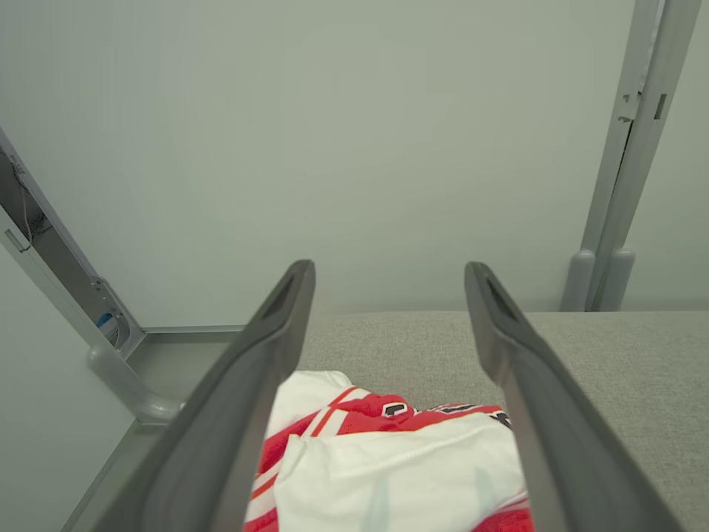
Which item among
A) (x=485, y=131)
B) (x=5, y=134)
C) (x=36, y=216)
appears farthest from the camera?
(x=36, y=216)

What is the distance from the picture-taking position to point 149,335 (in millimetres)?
894

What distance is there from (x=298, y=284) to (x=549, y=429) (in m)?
0.064

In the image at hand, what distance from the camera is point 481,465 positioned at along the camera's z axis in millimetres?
172

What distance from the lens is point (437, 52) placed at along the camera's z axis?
448mm

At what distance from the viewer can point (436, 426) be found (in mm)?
204

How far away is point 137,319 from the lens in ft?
2.853

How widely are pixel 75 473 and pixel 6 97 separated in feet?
1.946

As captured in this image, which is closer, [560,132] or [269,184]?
[560,132]

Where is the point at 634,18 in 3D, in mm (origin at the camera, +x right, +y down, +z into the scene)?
(335, -297, 387)

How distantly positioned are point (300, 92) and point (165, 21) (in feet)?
0.647

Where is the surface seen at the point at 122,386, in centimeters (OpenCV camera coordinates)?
(-38.3, 19.9, 61.9)

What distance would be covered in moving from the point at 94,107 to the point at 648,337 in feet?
2.576

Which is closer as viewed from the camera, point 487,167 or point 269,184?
point 487,167

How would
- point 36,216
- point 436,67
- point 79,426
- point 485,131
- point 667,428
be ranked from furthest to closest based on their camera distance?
point 36,216 → point 79,426 → point 485,131 → point 436,67 → point 667,428

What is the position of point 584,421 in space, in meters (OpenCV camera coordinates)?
(0.039, 0.027, 0.059)

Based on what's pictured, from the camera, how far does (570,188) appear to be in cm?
52.5

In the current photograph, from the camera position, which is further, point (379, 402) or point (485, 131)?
point (485, 131)

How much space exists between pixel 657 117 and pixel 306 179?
1.678 feet

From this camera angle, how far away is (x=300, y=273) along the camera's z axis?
3.89 inches

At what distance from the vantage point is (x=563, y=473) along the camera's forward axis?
0.054 meters

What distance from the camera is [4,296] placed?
1.512 ft

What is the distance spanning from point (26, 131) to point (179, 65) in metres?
0.319
